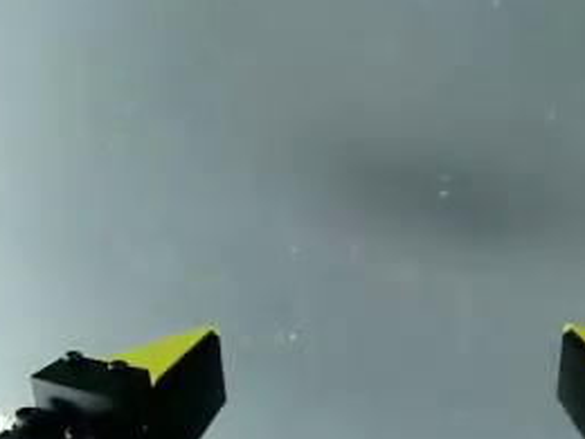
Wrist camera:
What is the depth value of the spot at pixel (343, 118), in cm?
22
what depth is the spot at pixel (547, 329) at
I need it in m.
0.20
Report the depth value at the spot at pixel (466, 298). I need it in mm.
210
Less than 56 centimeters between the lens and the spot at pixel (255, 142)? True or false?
true
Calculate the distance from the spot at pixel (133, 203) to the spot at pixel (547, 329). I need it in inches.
10
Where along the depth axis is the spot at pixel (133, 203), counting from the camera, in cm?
29
